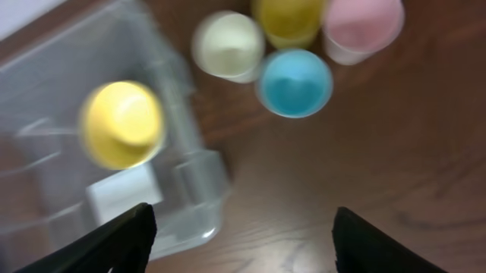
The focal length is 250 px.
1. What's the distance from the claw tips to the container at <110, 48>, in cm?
33.1 cm
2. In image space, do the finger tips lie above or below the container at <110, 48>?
below
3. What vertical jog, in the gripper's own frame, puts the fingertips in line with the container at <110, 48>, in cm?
up: 4.1 cm
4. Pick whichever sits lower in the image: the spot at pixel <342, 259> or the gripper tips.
the spot at pixel <342, 259>
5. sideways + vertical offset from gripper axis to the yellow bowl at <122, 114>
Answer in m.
left: 0.181 m / down: 0.055 m
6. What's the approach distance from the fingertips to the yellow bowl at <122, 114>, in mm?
279 mm
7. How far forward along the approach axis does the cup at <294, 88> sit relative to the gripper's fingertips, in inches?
8.9 in
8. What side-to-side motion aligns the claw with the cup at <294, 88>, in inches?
right: 2.5 in
